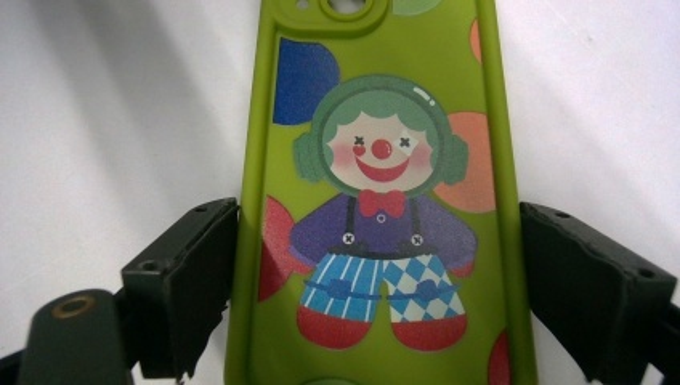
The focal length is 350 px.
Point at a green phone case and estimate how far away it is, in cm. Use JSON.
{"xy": [377, 193], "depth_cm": 8.5}
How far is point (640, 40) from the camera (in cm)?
12.0
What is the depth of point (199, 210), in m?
0.081
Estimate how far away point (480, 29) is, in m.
0.097
